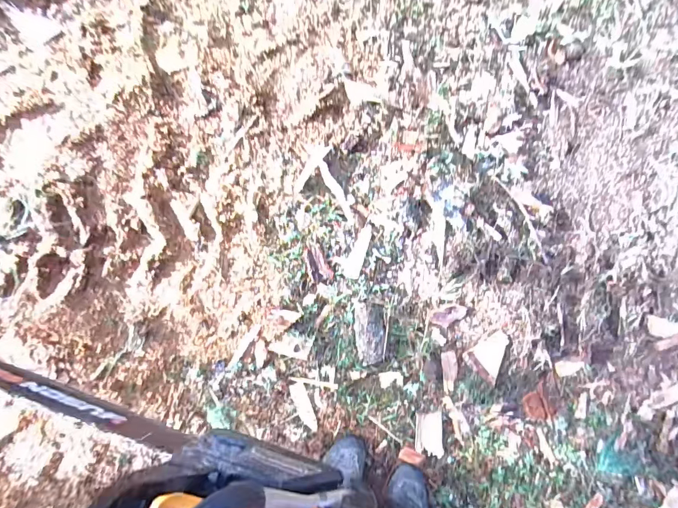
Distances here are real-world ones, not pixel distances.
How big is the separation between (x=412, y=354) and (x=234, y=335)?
44.2 centimetres

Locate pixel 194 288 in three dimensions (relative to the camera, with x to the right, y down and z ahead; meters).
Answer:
(-0.330, 0.080, 0.959)

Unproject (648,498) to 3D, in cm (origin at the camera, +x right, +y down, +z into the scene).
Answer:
(84.6, 66.6, 106.8)

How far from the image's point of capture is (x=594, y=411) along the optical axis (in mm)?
1062

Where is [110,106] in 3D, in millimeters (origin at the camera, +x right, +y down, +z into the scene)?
(-529, -342, 979)

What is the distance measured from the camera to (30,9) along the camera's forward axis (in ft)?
3.336

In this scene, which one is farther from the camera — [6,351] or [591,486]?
[591,486]

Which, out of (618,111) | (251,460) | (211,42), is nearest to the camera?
(251,460)

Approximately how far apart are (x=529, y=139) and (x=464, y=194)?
303 millimetres

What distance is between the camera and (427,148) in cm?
105.9

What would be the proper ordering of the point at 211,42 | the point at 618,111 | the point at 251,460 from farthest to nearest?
the point at 618,111, the point at 211,42, the point at 251,460

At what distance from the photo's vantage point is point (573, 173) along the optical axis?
3.831 feet

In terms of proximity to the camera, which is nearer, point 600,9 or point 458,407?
point 458,407

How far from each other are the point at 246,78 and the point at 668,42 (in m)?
1.276

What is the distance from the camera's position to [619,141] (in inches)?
46.41

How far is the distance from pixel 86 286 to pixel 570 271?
118.7 cm

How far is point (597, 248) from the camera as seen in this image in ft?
3.682

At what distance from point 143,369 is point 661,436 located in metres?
1.360

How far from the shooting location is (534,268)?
104.9 centimetres

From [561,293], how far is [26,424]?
1291 millimetres

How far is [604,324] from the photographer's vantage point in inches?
41.89

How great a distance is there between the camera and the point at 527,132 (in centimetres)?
115.2

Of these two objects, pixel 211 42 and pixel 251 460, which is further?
pixel 211 42
